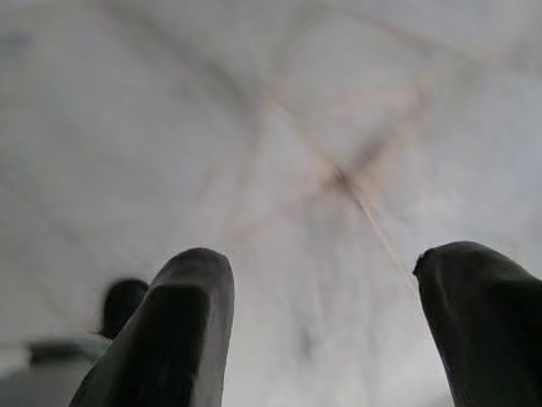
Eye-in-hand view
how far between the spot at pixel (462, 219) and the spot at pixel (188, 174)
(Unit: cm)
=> Approx. 37.7 cm.
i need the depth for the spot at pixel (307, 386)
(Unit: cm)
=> Approx. 64.5 cm.
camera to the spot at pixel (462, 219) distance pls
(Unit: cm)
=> Approx. 69.5 cm.
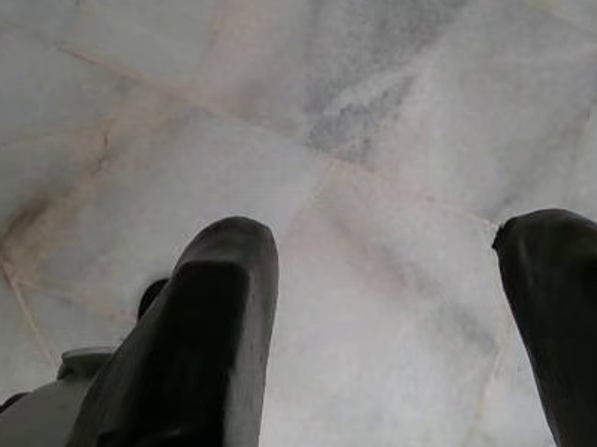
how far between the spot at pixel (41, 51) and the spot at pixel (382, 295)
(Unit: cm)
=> Approx. 45.7 cm.
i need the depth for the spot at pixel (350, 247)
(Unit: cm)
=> Approx. 66.7 cm.
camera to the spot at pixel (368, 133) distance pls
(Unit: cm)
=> Approx. 66.7 cm.
